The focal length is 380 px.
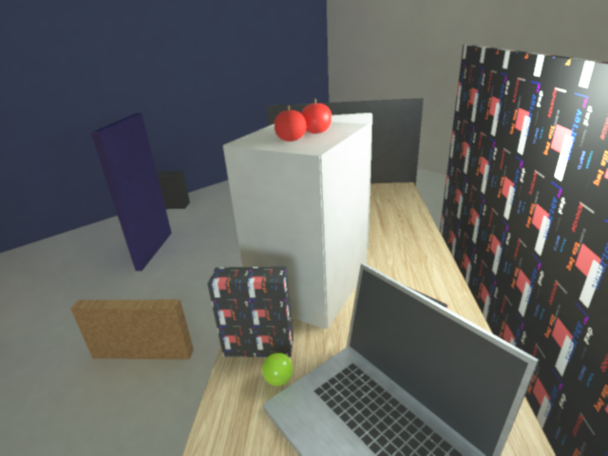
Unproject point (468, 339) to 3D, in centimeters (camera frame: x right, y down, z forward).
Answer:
(27.2, 18.4, 62.0)

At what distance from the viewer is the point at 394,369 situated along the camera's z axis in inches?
29.84

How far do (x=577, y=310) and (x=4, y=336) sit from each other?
2.783 meters

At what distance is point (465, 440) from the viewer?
65.2cm

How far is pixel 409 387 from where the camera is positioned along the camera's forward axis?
2.406 ft

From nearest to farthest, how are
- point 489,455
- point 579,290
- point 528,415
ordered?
1. point 489,455
2. point 528,415
3. point 579,290

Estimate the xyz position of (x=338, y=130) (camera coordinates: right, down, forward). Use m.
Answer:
(0.083, -0.233, 0.900)

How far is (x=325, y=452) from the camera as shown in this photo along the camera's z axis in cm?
65.3

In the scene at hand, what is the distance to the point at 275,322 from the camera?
0.816 m

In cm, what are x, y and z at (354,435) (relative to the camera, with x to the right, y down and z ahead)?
(9.2, 37.4, 67.8)

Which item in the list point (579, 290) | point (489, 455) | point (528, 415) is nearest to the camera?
point (489, 455)

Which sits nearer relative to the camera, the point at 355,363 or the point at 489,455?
the point at 489,455

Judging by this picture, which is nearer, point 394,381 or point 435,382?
point 435,382

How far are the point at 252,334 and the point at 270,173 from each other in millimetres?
360

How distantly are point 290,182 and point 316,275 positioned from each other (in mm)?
227

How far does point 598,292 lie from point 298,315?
0.645 metres

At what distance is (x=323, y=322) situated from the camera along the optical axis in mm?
932

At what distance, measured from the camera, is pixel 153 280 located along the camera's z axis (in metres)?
2.641

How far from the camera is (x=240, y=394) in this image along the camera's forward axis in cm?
78.2

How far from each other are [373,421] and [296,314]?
1.099 feet

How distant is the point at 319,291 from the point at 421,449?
375mm

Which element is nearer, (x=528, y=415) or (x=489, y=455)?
(x=489, y=455)

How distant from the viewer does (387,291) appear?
0.744m
